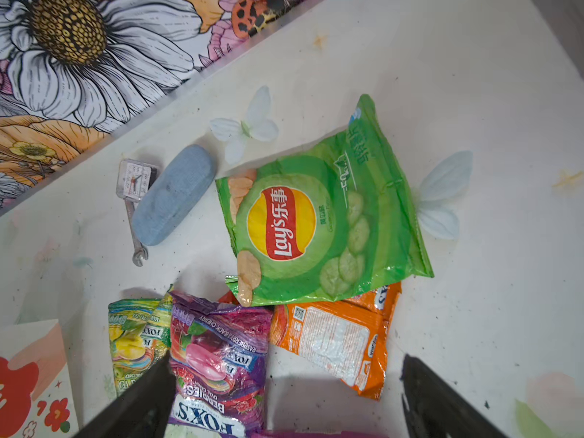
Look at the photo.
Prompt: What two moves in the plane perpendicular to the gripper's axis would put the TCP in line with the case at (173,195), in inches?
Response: left 6.1 in; down 0.9 in

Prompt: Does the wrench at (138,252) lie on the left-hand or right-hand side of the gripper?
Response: left

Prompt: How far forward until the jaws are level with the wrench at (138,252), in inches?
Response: 10.8 in

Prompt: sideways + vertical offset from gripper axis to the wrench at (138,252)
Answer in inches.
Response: left 9.1 in; down 4.5 in

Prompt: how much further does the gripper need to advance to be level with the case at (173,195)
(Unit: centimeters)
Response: 26.5 cm

